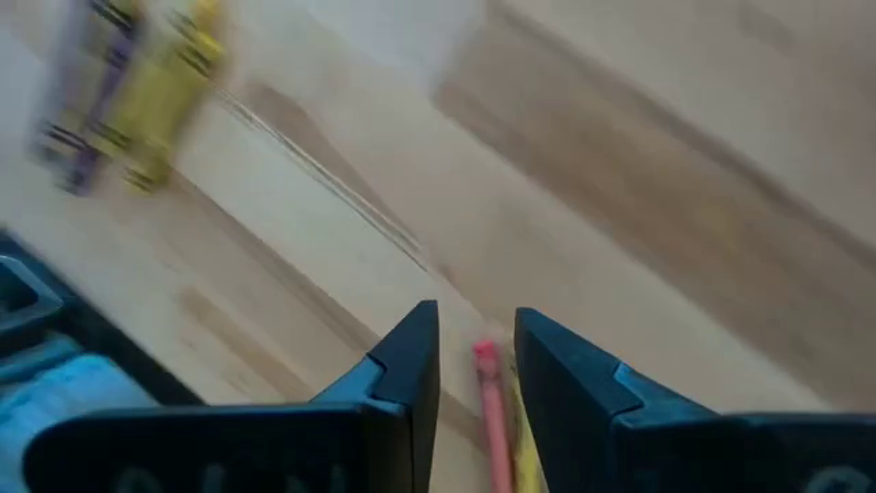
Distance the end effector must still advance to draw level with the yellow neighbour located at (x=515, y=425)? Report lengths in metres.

0.045 metres along the approach axis.

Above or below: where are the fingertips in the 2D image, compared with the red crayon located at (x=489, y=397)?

In the 2D image, the fingertips are above the red crayon located at (x=489, y=397).

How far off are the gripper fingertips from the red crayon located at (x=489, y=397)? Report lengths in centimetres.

The gap is 7.6 centimetres.

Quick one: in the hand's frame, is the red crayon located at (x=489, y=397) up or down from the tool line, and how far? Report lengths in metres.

Shift 0.060 metres down.

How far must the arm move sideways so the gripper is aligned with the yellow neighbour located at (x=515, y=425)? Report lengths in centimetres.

About 1.7 centimetres right.

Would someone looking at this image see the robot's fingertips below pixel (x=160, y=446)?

No.

